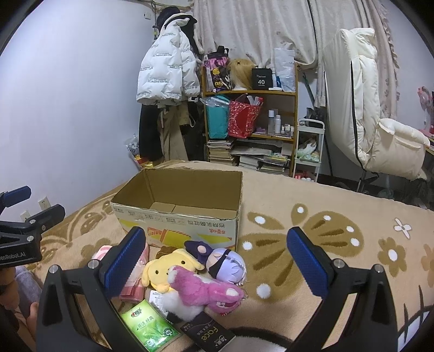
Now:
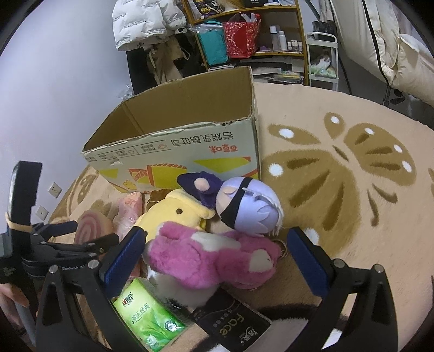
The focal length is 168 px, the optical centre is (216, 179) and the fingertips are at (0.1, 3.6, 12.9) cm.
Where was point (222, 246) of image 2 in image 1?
[211, 282]
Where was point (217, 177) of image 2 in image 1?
[209, 246]
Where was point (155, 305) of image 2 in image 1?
[158, 317]
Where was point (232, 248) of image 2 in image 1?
[217, 284]
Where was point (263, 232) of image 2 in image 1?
[233, 281]
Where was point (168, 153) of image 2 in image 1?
[183, 226]
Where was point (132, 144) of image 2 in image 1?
[161, 215]
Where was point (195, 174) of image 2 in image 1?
[196, 242]
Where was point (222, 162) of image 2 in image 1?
[214, 237]
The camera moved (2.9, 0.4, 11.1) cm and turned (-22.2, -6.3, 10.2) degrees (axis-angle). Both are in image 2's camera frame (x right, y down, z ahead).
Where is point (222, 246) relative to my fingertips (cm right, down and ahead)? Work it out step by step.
In image 1: (211, 282)
Lens distortion: too large to triangulate
Depth by eye ≈ 11.4 cm
Right of the camera ≈ 0.5 cm
Down from the camera ≈ 4.8 cm
Offset = (right, down, depth) - fingertips = (0.5, 4.8, 11.4) - (0.1, 3.6, 12.9) = (0.4, 1.2, -1.5) cm
Between the fingers? yes
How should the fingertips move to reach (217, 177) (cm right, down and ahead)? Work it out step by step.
In image 1: (209, 246)
Lens distortion: small
With the camera's turn undone = (209, 246) rotated by (22.2, 6.3, -10.2) degrees = (233, 177)
Shift in x = 233 - 217 = 16 px
Pixels from centre = 233 - 216 = 17 px
Depth = (focal length × move right - pixels from centre × move ahead) / shift = (168 × 2.9 - 17 × 11.1) / 16 = (487.2 - 188.7) / 16 = 298.5 / 16 = 18.7 cm
Right of the camera = (x - centre x) × depth / focal length = (217 - 216) × 18.7 / 168 = 0.1 cm
Down from the camera = (y - centre y) × depth / focal length = (177 - 179) × 18.7 / 168 = -0.2 cm
Offset = (right, down, depth) - fingertips = (0.1, -0.2, 18.7) - (0.1, 3.6, 12.9) = (0.0, -3.8, 5.8) cm
Between the fingers? no
